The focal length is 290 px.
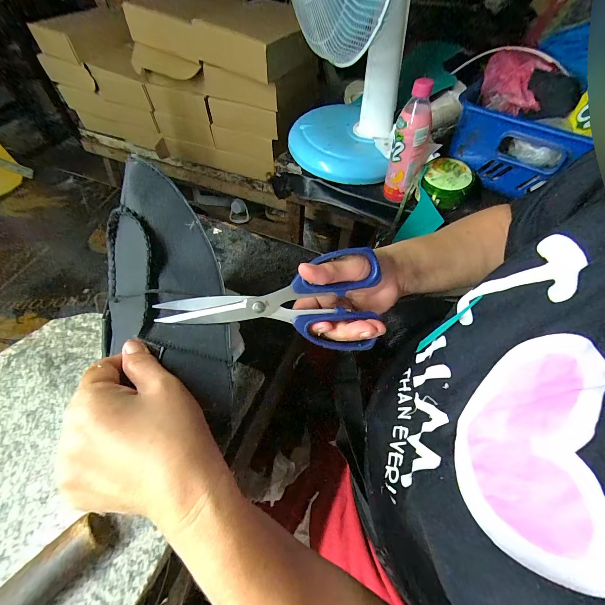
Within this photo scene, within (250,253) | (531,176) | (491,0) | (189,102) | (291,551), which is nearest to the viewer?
(291,551)

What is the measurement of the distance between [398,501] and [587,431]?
0.17 meters

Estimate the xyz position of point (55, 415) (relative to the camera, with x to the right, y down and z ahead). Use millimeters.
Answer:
(-240, 110, 286)

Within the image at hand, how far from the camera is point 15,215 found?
1.590 feet

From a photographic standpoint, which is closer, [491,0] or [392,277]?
[392,277]

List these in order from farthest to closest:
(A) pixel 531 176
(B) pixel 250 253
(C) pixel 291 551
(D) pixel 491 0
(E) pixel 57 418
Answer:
(D) pixel 491 0 → (A) pixel 531 176 → (B) pixel 250 253 → (E) pixel 57 418 → (C) pixel 291 551

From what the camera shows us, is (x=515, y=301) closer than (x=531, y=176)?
Yes

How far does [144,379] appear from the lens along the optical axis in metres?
0.19

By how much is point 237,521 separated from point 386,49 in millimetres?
719

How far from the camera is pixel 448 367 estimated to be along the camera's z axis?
0.25 meters

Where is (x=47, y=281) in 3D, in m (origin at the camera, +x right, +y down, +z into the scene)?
(-0.351, -0.029, 0.404)

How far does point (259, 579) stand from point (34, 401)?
284 mm

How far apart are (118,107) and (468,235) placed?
3.994 ft

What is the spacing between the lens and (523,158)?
50.8cm

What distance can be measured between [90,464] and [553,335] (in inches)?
10.70

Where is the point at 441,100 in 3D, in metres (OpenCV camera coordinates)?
(0.296, -0.430, 0.626)

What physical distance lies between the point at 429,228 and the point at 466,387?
41.6 centimetres

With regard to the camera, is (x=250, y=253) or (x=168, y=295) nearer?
(x=168, y=295)

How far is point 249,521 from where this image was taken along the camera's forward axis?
169mm

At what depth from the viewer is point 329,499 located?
433mm

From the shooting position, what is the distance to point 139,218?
25.2cm

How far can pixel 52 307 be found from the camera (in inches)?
15.00

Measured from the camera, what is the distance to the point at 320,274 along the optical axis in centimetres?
23.8
